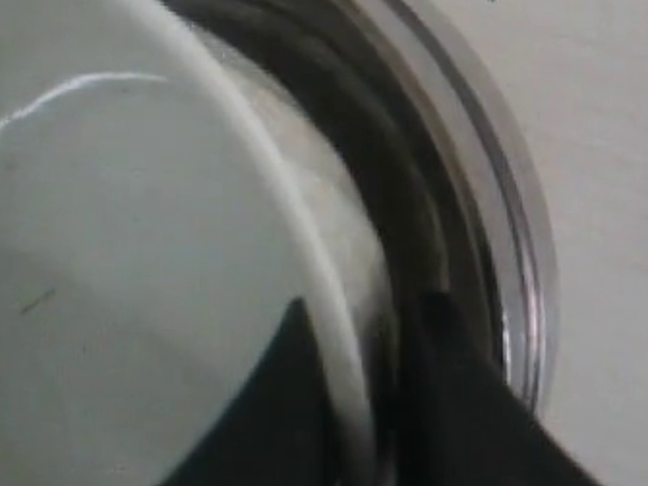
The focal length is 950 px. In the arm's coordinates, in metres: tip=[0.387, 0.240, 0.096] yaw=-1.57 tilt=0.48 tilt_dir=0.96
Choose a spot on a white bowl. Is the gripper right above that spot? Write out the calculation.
White bowl: at (39, 239)
Spot straight below the gripper: (537, 223)
Error right in the picture ≈ -0.069 m
Error up in the picture ≈ 0.005 m
Picture right, in the arm's axes = (cos(yaw), sin(yaw)) = (cos(-1.57), sin(-1.57)) = (0.001, -1.000)
Picture up, in the arm's axes = (-sin(yaw), cos(yaw)) = (1.000, 0.001)
Move = error right × picture right + error up × picture up = -0.069 × (0.001, -1.000) + 0.005 × (1.000, 0.001) = (0.005, 0.069) m
Goal = tip + move = (0.387, 0.240) + (0.005, 0.069) = (0.392, 0.309) m
Distance to move = √(0.005² + 0.069²) = 0.069 m
Lined up (within 0.02 m)? 0.069 ≥ 0.02, so no
